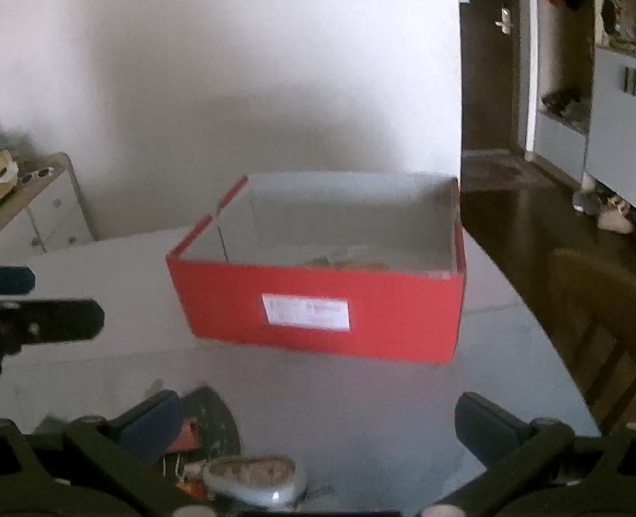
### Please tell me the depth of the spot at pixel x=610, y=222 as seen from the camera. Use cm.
184.7

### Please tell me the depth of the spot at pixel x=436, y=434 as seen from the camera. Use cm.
30.7

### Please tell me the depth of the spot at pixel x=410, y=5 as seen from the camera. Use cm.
103.3

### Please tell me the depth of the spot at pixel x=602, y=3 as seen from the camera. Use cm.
157.8

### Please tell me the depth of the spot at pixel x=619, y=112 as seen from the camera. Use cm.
168.2

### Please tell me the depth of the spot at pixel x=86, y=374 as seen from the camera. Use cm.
40.3

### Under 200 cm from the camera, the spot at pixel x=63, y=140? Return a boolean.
true

